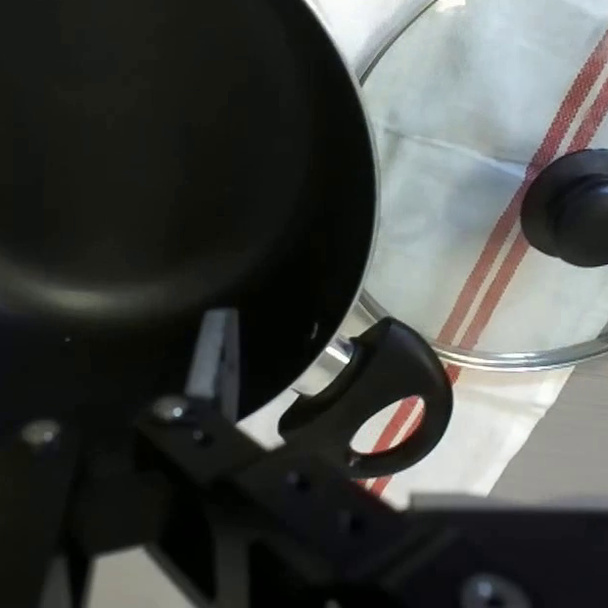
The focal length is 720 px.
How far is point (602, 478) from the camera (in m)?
0.515
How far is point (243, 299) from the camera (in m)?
0.391
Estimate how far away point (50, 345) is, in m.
0.385
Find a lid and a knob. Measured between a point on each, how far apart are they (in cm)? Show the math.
Lid: at (530, 123), depth ≈ 36.6 cm
Knob: at (593, 211), depth ≈ 33.5 cm
Gap in the image plane ≈ 5.1 cm
Depth gap = 36.6 - 33.5 = 3.1 cm
Distance = sqrt(gap in the image plane^2 + depth gap^2) = sqrt(5.1^2 + 3.1^2) = 6.0 cm
